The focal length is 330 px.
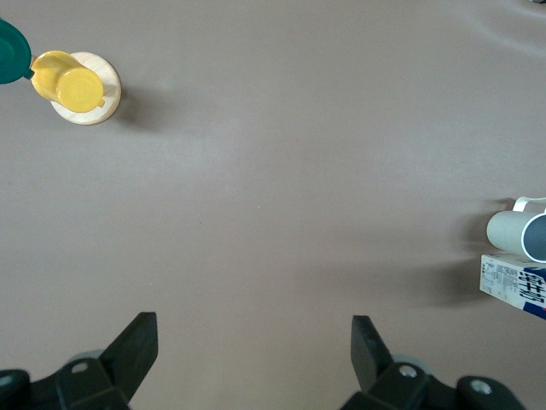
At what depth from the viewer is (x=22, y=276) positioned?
0.640 metres

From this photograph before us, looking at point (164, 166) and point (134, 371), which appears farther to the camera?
point (164, 166)

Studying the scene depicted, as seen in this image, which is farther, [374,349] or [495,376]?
[495,376]

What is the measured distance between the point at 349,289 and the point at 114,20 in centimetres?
67.4

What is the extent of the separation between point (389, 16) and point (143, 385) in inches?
33.76

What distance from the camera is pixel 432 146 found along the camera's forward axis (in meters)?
0.627

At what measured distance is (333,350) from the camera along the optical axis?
65.4 cm

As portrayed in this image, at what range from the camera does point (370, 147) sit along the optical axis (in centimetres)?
62.6

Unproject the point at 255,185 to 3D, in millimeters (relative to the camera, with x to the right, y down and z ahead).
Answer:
(-38, -43, 630)

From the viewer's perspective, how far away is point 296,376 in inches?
25.90

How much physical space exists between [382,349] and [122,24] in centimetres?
70.3

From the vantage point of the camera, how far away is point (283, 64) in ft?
2.014

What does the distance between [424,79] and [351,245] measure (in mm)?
341

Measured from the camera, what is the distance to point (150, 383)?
65.8cm

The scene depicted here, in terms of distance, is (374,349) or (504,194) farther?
(504,194)

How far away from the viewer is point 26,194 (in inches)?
24.74

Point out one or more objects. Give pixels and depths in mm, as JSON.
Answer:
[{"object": "cup", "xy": [516, 232], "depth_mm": 555}, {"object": "milk", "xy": [511, 282], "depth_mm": 563}, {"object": "table", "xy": [255, 342], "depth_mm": 652}]

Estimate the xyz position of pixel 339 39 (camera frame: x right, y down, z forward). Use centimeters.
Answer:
(12.0, -31.4, 61.1)
